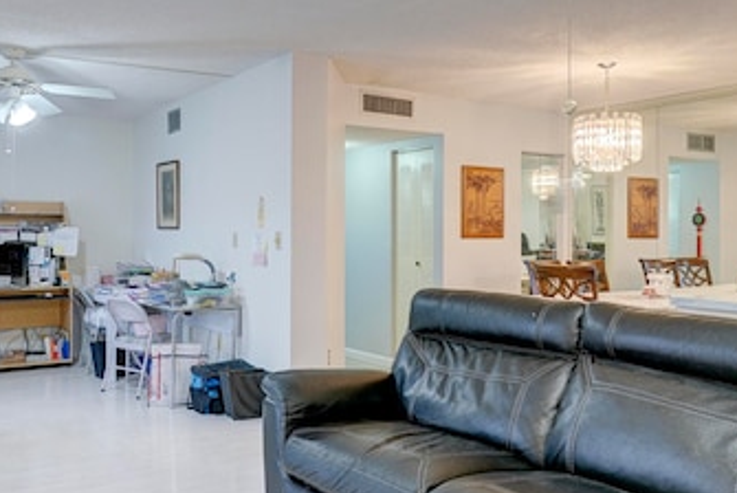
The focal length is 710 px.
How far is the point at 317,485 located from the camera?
251 cm

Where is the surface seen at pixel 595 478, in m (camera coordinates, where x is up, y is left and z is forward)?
(-0.72, -0.70, 2.29)

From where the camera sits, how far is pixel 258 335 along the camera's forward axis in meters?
5.01

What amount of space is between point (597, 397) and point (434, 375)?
2.30 feet

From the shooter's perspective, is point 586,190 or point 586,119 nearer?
point 586,119

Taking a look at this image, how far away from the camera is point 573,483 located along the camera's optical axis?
221cm

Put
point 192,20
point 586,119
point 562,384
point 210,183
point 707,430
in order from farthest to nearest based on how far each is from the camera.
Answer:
point 210,183, point 586,119, point 192,20, point 562,384, point 707,430

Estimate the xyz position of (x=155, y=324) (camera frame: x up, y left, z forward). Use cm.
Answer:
(-60, 165, 538)

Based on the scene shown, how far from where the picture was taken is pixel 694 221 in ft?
22.5

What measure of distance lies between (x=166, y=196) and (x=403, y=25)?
3.23 meters

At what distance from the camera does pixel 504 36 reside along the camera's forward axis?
4.25m

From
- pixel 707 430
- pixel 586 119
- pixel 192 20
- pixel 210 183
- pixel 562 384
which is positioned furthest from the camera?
pixel 210 183

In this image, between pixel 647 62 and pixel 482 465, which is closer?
pixel 482 465

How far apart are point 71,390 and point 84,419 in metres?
0.93

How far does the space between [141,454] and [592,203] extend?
191 inches

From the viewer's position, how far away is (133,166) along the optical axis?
714cm

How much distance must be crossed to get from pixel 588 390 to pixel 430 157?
408cm

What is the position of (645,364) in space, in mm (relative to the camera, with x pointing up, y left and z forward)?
(-376, -880, 2371)

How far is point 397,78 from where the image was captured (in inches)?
210

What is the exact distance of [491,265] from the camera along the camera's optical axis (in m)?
6.42

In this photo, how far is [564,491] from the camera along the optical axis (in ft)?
6.88

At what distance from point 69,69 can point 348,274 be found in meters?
3.36
